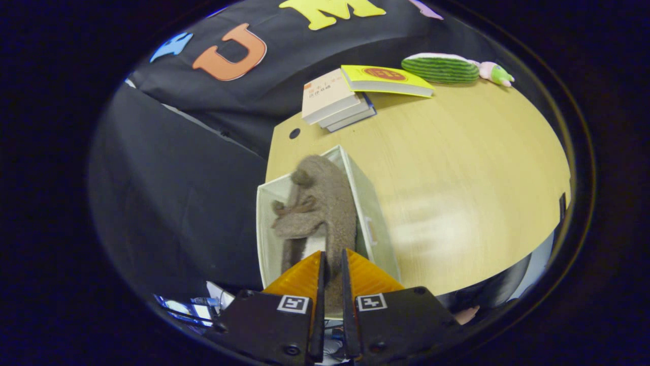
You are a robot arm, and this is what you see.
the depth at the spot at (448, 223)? 10.3 in
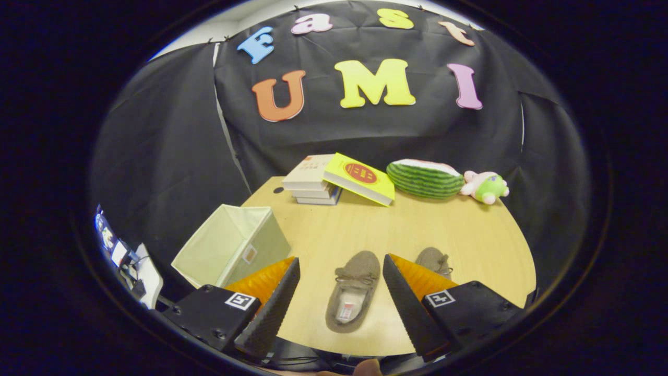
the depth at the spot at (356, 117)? 28.3 in
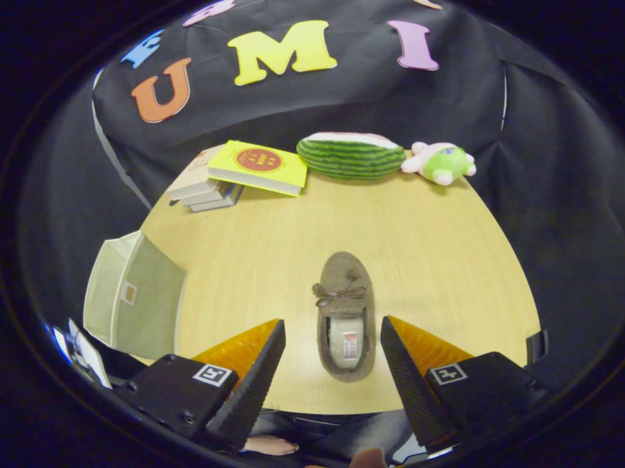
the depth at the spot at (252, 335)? 4.7 in
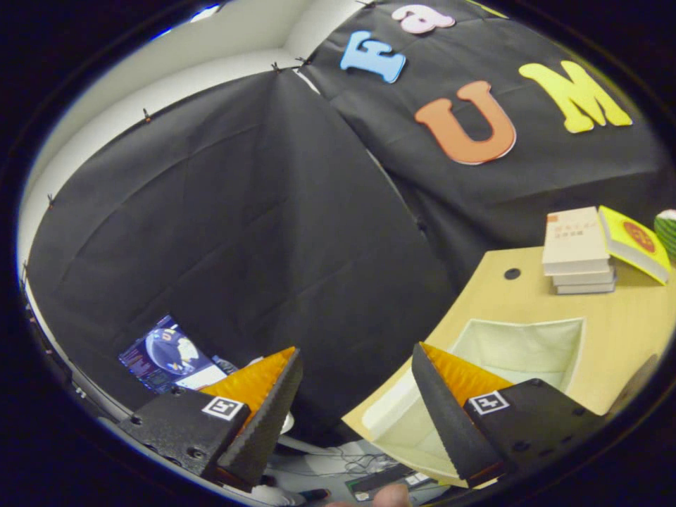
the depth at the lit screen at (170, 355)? 20.6 in
